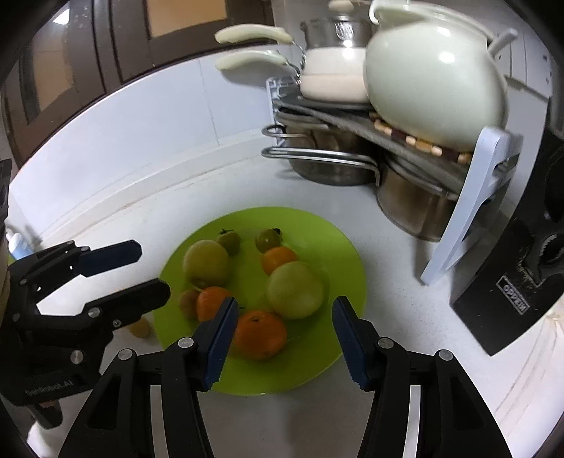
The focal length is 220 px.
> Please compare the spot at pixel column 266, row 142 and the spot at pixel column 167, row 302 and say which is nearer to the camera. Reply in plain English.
Pretty sure it's the spot at pixel column 167, row 302.
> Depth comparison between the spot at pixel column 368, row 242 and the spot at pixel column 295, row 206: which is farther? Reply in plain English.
It's the spot at pixel column 295, row 206.
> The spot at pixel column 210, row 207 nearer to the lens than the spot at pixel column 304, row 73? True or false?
false
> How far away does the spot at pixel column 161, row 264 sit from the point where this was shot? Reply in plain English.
About 25.7 centimetres.
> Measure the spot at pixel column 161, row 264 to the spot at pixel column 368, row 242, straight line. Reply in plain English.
Roughly 26.7 centimetres in a straight line.
